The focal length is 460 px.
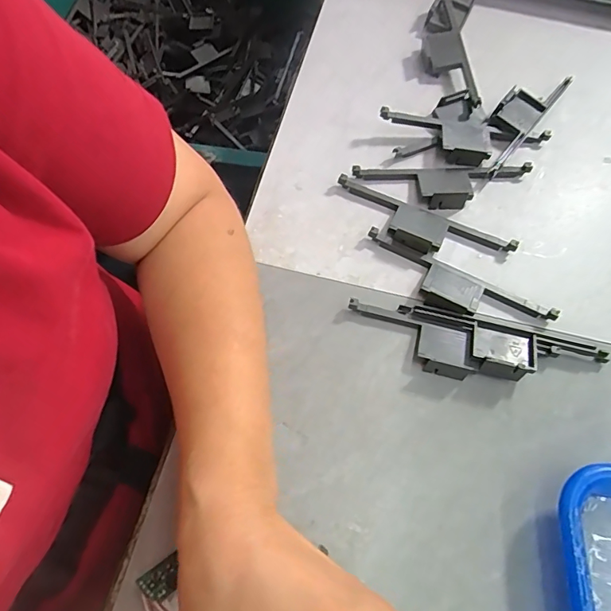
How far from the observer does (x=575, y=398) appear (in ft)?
0.993

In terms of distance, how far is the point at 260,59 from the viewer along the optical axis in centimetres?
76.6

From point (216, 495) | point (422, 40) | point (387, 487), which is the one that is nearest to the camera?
point (216, 495)

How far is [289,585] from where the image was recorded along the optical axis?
0.165 metres

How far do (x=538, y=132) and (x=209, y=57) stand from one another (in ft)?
1.877

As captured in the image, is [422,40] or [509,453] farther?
[422,40]

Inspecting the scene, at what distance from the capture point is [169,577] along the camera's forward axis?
0.810 ft

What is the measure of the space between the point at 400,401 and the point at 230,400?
0.420ft

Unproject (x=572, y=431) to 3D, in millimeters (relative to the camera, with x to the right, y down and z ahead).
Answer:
(170, 80, 295)

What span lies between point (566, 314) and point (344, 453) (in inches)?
7.24

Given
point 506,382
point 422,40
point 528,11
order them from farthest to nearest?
point 528,11, point 422,40, point 506,382

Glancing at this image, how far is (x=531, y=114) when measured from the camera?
389 millimetres

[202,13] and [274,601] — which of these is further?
[202,13]

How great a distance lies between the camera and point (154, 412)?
0.317 m

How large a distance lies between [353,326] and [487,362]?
8.8 centimetres

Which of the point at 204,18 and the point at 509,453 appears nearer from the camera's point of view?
the point at 509,453

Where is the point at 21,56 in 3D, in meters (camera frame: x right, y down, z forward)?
(-0.105, -0.092, 0.171)

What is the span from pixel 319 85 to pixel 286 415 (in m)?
0.295

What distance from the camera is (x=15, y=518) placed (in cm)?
18.6

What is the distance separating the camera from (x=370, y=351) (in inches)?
12.30

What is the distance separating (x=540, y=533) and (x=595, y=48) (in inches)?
18.89

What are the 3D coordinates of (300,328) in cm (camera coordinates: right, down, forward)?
(-0.4, 1.6, 31.9)

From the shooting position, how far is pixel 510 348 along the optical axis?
308 millimetres
